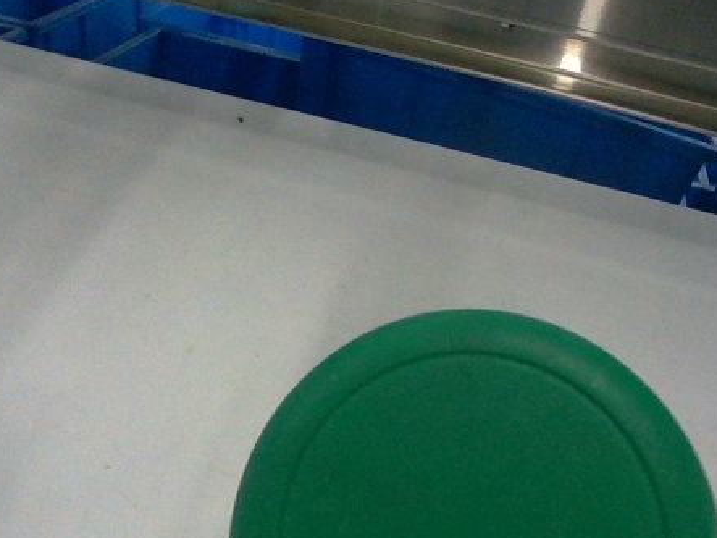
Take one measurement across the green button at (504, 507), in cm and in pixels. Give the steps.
Physical size: about 4.9 cm
Edge pixels: (234, 507), (716, 507)
Size in the image = 716 - 234 = 482 px
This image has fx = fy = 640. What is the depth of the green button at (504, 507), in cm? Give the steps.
Depth = focal length * physical size / size in the image = 640 * 4.9 / 482 = 6.5 cm
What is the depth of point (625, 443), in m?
0.064
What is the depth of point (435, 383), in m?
0.066
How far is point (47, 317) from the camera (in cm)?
33.2
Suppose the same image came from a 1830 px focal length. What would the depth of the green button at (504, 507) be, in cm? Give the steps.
Depth = focal length * physical size / size in the image = 1830 * 4.9 / 482 = 18.6 cm
